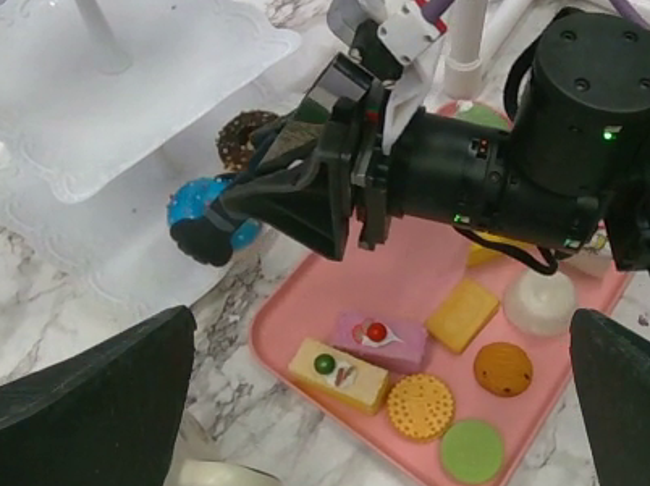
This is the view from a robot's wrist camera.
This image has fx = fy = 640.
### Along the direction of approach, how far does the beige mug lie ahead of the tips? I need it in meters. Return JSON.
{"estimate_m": 0.041}

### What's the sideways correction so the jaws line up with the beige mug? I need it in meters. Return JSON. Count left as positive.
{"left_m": 0.108}

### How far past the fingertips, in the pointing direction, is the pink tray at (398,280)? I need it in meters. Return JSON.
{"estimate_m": 0.223}

